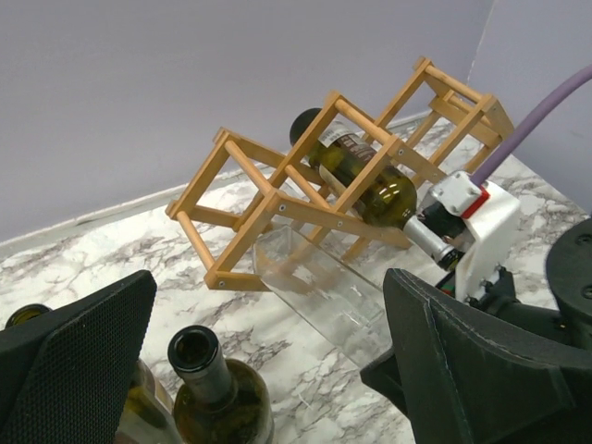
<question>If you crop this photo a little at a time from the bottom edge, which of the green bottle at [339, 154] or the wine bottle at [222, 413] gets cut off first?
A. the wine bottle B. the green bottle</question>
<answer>A. the wine bottle</answer>
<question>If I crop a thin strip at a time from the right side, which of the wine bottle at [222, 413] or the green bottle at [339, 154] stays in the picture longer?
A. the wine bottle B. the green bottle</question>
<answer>A. the wine bottle</answer>
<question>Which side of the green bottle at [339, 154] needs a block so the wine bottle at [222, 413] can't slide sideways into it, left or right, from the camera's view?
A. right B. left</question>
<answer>B. left</answer>
